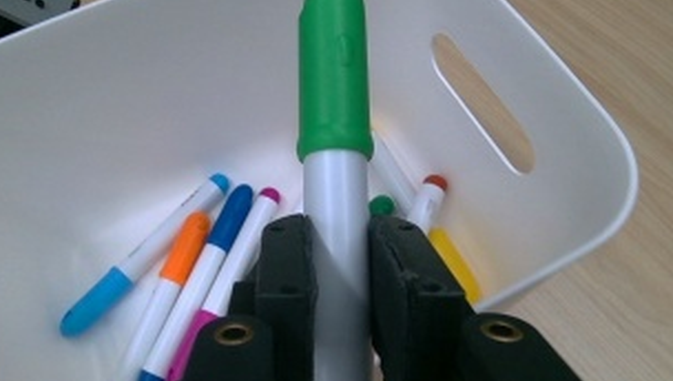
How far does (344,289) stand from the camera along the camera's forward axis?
0.092 meters

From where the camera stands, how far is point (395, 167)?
31.7 centimetres

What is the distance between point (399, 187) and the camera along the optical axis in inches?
12.17

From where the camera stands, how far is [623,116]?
0.352 m

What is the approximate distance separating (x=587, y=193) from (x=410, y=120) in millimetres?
134

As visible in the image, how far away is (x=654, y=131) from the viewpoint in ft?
1.135

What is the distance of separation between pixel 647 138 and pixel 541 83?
20.0 centimetres

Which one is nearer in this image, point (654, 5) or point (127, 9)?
point (127, 9)

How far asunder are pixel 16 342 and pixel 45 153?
0.324 ft

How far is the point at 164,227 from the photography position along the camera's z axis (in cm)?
29.4

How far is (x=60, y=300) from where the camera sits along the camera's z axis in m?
0.270

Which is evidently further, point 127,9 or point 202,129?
point 202,129

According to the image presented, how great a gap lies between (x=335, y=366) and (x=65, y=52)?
0.202 meters

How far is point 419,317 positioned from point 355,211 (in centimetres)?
3.0

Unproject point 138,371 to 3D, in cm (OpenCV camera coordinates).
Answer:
(-11.2, 10.2, 25.8)

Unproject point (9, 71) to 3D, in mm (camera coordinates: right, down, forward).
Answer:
(-148, -54, 208)

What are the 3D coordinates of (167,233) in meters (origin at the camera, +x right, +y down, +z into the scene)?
(-0.107, 0.027, 0.294)

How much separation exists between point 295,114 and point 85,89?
0.432ft

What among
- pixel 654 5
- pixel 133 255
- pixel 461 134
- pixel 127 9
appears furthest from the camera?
pixel 654 5

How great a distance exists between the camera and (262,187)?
0.323 m

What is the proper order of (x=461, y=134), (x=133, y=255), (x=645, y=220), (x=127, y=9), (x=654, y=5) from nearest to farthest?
(x=127, y=9), (x=461, y=134), (x=133, y=255), (x=645, y=220), (x=654, y=5)

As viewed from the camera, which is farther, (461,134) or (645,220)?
(645,220)

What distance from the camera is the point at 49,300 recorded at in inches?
10.34
